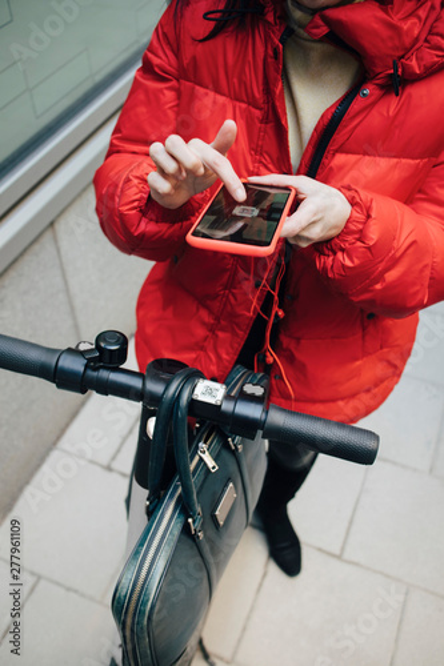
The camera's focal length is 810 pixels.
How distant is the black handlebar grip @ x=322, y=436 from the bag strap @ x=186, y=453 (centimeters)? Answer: The bag strap @ x=186, y=453 and the black handlebar grip @ x=322, y=436 are 14.5 cm apart.
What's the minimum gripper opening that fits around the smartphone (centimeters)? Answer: Measured across, the smartphone comes to 8.9 cm.
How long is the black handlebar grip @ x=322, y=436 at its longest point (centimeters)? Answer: A ruler laid along the black handlebar grip @ x=322, y=436 would read about 12.0 cm.
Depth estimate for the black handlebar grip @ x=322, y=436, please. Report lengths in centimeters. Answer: The camera's distance to the black handlebar grip @ x=322, y=436 comes out to 84.2 cm.
